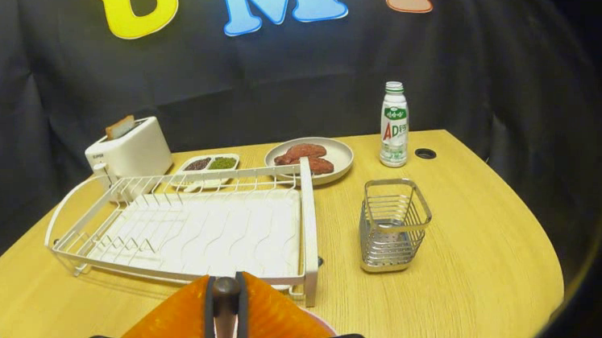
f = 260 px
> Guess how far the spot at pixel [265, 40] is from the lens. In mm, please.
608 millimeters
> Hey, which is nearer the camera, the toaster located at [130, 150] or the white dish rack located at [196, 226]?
the white dish rack
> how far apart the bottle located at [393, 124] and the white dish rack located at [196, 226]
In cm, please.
42.2 centimeters
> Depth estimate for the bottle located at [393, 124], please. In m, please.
0.491 meters
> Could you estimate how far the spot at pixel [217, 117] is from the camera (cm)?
71.1 centimeters
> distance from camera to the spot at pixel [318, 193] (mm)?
484 millimeters
